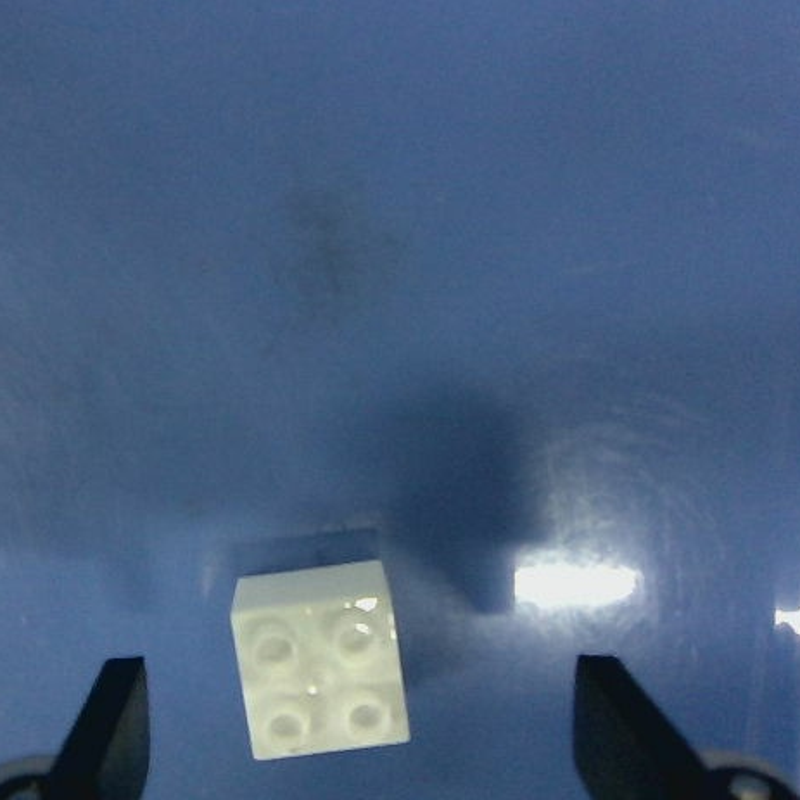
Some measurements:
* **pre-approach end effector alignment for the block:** Left 1 centimeter / up 1 centimeter.
